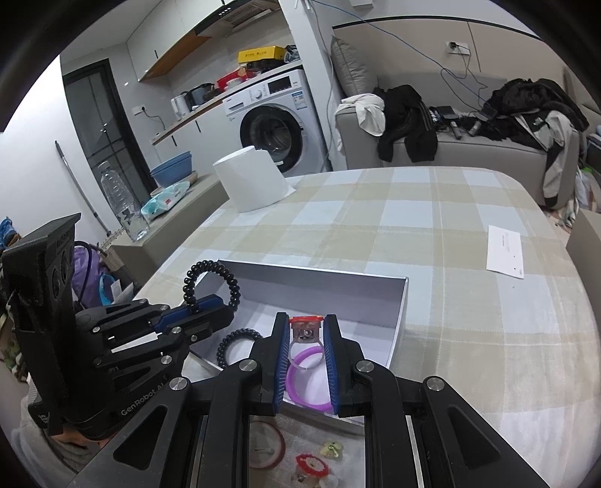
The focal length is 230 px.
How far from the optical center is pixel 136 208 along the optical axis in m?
0.44

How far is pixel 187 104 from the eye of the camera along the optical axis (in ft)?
4.65

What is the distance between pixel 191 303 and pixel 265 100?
140.4 centimetres

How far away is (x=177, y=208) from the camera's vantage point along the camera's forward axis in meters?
0.52

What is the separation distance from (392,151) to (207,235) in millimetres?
900

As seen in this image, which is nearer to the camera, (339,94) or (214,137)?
(339,94)

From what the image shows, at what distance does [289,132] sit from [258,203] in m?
1.00

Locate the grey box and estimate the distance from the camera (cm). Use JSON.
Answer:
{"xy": [398, 319], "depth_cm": 12.2}

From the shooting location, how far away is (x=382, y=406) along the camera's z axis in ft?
0.18

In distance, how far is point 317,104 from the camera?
3.643ft

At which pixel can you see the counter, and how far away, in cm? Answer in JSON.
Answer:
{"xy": [451, 225], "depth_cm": 26.2}

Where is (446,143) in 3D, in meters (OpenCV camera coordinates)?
(0.617, -0.524, 0.799)

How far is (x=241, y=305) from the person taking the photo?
0.26m

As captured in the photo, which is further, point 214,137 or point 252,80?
point 214,137

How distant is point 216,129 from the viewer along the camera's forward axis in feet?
4.80

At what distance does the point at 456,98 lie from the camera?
93.4 cm

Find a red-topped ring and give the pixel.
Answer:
[306,330]

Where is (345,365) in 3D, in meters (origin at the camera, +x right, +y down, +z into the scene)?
(0.014, 0.038, 0.077)

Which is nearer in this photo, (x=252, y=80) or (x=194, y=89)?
(x=252, y=80)

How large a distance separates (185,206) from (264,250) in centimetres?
32.3
